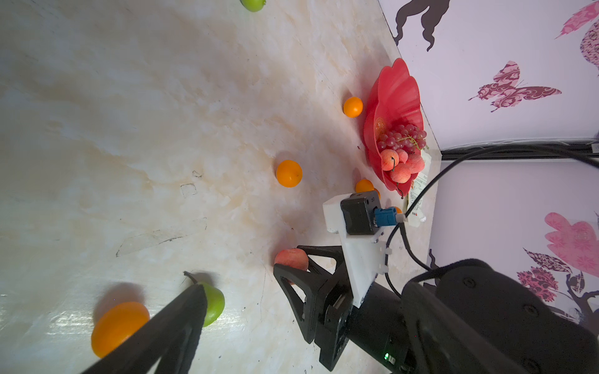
Prompt: Hauling the green fruit seen at (215, 296) over to the orange ball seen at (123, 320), which side of the green fruit seen at (215, 296) is the leading side, left or right?
Response: left

Prompt: A gripper sweeps horizontally across the image from the right edge to the left edge. Which does it pass first, the orange ball or the green fruit seen at (215, 296)?
Response: the green fruit

